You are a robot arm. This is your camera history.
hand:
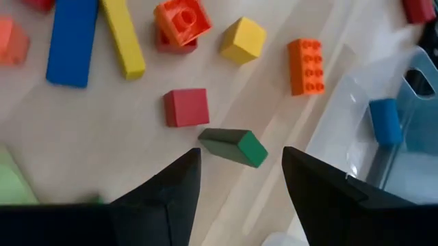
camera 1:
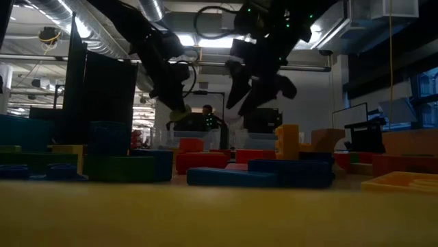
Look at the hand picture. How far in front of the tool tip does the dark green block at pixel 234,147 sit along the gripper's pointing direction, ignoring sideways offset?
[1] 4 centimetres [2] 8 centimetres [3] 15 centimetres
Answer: 1
